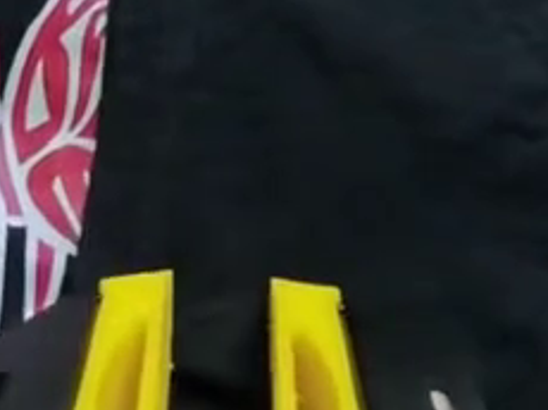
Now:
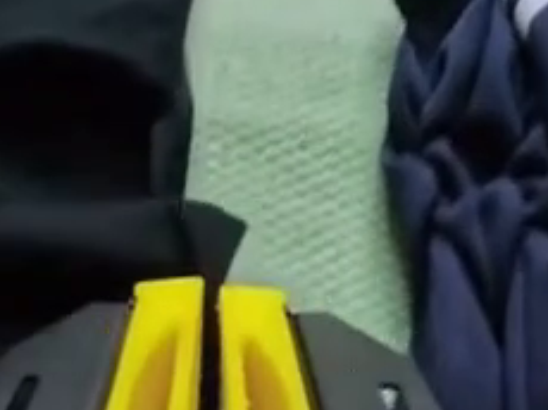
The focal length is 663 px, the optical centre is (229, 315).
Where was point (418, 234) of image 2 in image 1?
out of view
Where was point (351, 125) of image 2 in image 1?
out of view
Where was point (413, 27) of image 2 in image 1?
out of view
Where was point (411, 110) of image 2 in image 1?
out of view
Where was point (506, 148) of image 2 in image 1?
out of view
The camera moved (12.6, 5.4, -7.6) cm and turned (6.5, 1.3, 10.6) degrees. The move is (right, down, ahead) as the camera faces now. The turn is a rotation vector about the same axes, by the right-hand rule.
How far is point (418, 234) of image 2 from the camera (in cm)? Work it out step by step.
Same point in image 1: out of view, so can't triangulate
Estimated depth ≈ 24.5 cm
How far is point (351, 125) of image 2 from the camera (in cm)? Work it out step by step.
Same point in image 1: out of view, so can't triangulate
Estimated depth ≈ 27.9 cm
